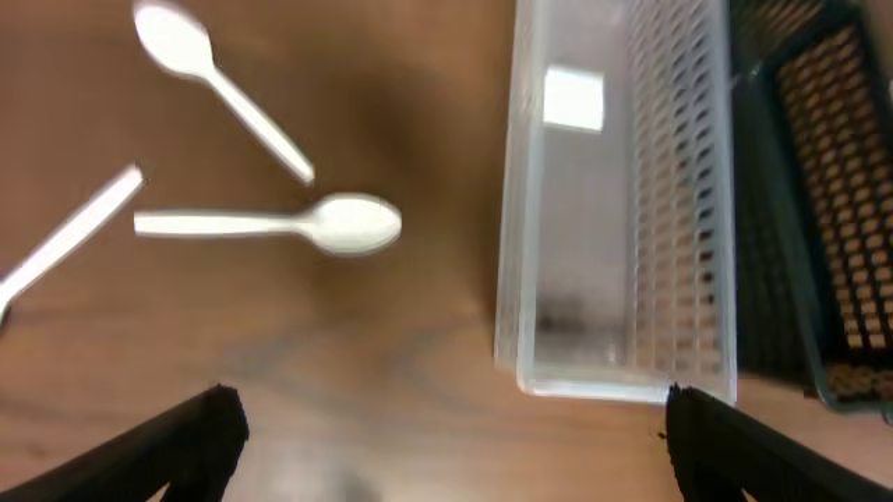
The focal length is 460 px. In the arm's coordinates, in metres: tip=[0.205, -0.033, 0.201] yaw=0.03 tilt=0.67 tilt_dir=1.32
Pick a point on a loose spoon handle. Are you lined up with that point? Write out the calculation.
Loose spoon handle: at (70, 239)
Spot straight below the gripper: (378, 358)
Gap right in the picture ≈ -0.190 m
Gap up in the picture ≈ 0.072 m
Picture right, in the arm's axes = (cos(yaw), sin(yaw)) = (cos(0.03), sin(0.03)) = (1.000, 0.030)
Picture up, in the arm's axes = (-sin(yaw), cos(yaw)) = (-0.030, 1.000)
Move = gap right · picture right + gap up · picture up = -0.190 · (1.000, 0.030) + 0.072 · (-0.030, 1.000) = (-0.192, 0.066) m
Goal = tip + move = (0.205, -0.033) + (-0.192, 0.066) = (0.013, 0.033) m
Length of the move = √((-0.192)² + 0.066²) = 0.203 m
Lined up (within 0.02 m)? 0.203 ≥ 0.02, so no
